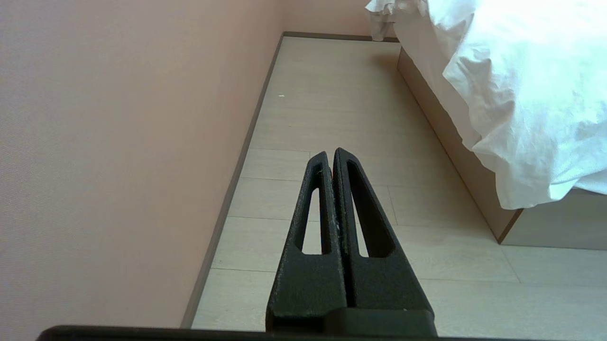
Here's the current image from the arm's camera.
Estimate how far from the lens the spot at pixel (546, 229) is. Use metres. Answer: 0.916 m
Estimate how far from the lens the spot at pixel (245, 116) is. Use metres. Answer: 1.282 m
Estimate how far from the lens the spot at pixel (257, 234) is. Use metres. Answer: 0.967 m
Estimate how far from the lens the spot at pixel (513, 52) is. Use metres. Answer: 0.636 m
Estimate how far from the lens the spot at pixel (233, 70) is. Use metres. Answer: 1.048 m
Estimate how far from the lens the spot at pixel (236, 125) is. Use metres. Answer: 1.134 m
